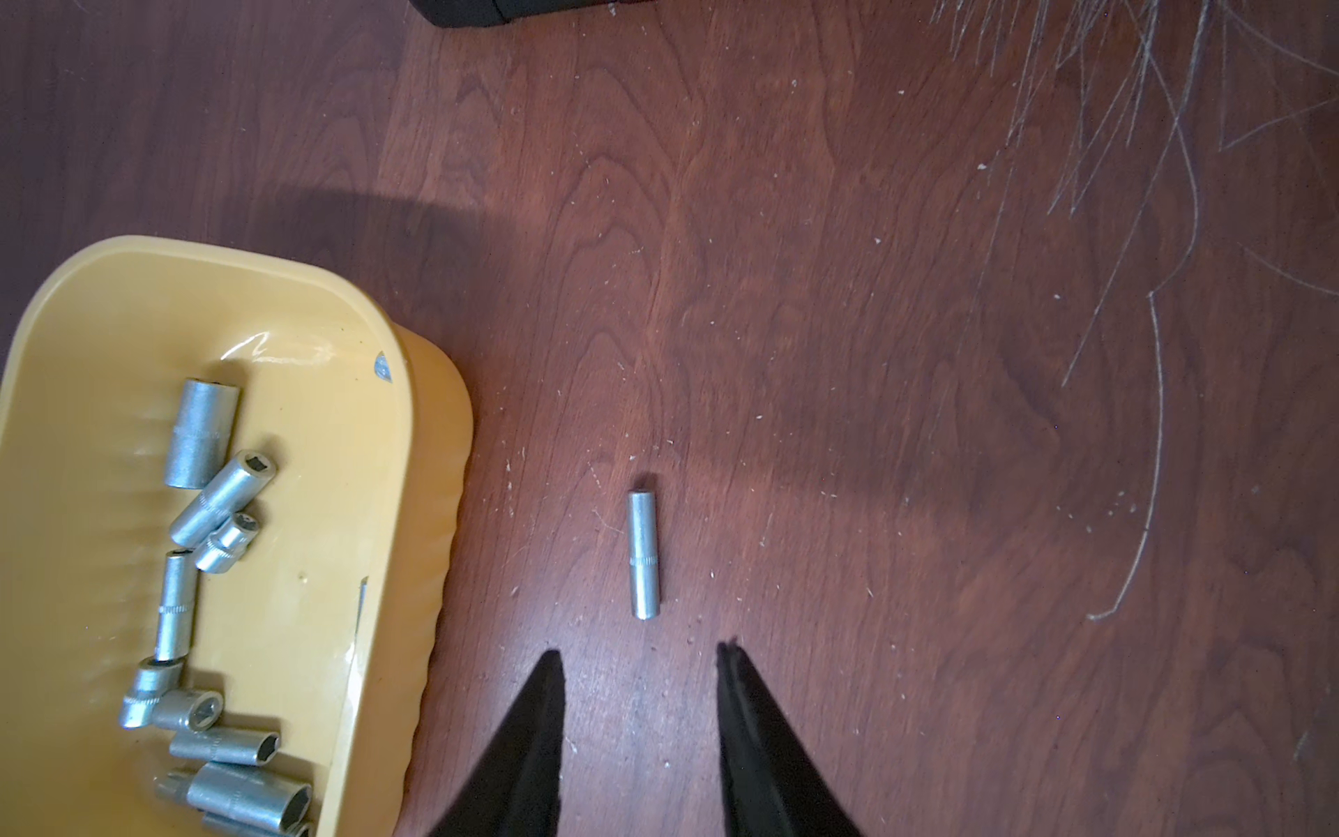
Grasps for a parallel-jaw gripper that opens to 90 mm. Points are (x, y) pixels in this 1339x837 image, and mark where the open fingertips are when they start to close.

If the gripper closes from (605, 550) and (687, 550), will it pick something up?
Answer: Yes

